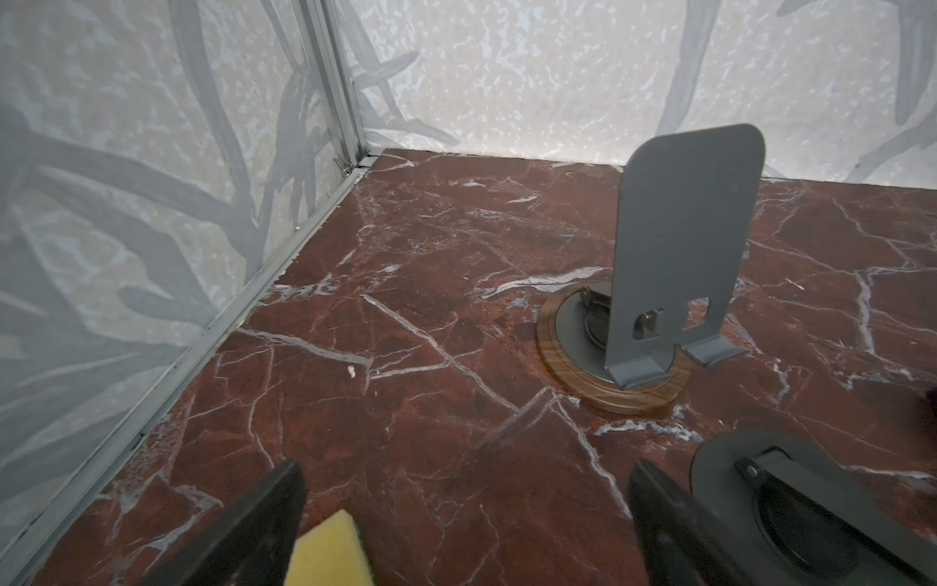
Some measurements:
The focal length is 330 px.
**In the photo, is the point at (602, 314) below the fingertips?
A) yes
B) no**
B

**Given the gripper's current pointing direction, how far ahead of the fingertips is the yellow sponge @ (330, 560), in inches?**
0.4 in

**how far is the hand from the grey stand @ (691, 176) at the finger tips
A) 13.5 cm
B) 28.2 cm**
A

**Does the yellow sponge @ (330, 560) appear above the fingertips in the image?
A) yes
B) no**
B

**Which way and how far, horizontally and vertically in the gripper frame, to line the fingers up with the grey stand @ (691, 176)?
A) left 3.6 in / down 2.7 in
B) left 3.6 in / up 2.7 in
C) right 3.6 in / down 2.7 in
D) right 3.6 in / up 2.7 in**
D

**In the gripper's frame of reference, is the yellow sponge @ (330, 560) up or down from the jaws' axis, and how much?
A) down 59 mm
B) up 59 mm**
A

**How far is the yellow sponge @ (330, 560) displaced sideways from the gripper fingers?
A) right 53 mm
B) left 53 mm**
B

